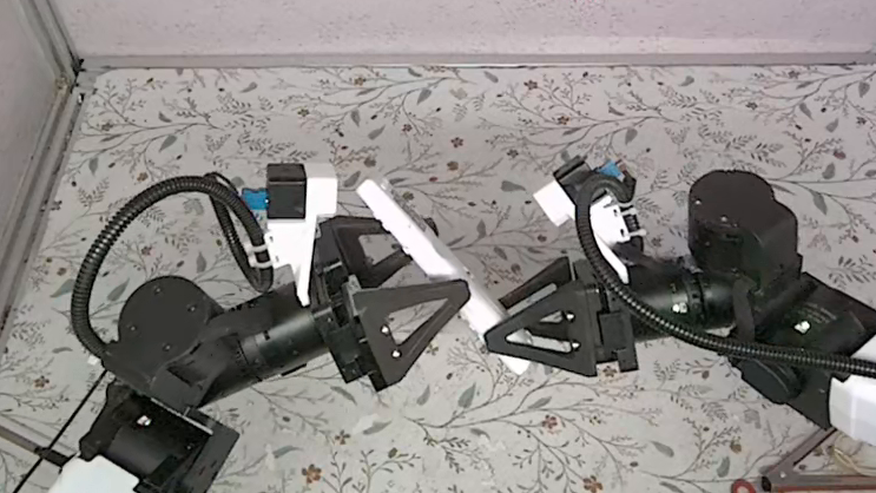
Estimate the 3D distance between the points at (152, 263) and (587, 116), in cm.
58.2
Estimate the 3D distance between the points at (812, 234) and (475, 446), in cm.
48.8
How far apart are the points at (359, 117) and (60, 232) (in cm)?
39.5
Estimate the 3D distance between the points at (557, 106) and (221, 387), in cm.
70.0
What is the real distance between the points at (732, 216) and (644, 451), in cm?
40.7
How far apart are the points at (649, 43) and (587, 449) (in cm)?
61.9
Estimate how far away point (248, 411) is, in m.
0.92
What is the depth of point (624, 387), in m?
0.93
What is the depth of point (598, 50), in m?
1.27
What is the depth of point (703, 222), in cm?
58.4
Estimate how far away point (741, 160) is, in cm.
112.7
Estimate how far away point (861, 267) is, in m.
1.02
